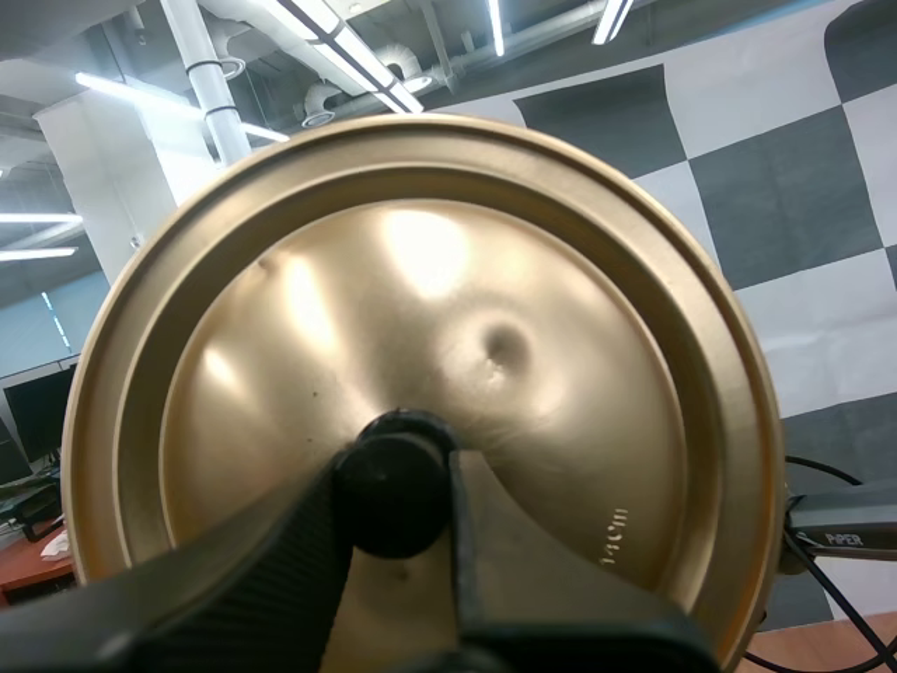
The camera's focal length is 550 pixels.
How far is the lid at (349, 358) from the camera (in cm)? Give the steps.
Real span ≈ 18.1 cm
Opposite edges: (97, 325), (777, 416)
Apparent span = √((777 − 97)² + (416 − 325)²) = 686 px
Depth = focal length × real span / apparent span = 550 × 18.1 / 686 = 14.5 cm
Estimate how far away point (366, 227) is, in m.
0.155
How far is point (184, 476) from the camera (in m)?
0.154
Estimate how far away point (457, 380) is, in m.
0.149
